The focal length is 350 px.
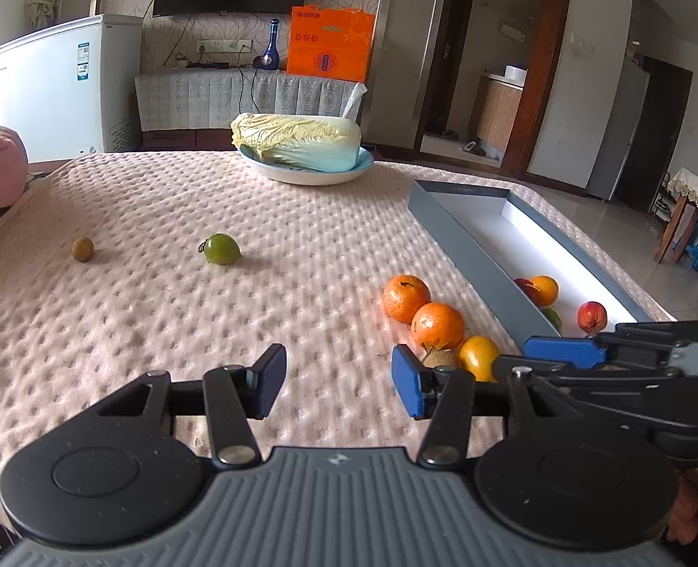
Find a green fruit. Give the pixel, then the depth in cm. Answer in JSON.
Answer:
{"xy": [221, 248], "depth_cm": 28.2}

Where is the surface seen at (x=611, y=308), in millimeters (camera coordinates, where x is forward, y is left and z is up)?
(313, -301, -31)

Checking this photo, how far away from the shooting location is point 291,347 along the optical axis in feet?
0.768

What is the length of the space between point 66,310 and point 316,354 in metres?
0.207

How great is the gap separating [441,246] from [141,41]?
2249mm

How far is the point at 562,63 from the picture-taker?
1.854 meters

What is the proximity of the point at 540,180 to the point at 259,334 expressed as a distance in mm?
2961

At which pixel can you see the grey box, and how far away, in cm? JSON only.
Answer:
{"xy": [473, 254], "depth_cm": 31.7}

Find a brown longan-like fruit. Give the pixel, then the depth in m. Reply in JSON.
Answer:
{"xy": [84, 250], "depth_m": 0.253}

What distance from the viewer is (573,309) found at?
320 mm

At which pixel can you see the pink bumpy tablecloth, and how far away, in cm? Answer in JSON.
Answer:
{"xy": [155, 313], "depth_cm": 23.4}

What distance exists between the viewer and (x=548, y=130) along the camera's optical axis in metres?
2.223

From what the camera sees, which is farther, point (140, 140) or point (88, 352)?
point (140, 140)

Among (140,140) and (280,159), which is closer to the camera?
(280,159)

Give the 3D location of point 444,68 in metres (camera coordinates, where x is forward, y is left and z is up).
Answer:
(2.902, -0.978, 2.146)

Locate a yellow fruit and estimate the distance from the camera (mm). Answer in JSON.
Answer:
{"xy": [477, 357], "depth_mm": 219}

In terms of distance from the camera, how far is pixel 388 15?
161.8 cm

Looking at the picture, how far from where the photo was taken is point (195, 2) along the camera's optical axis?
134.1cm

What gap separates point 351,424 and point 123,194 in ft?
1.278

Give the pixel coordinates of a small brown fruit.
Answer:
(440, 359)

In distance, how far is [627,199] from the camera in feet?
9.691

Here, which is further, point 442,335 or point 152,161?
point 152,161

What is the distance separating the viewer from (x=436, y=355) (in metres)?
0.224
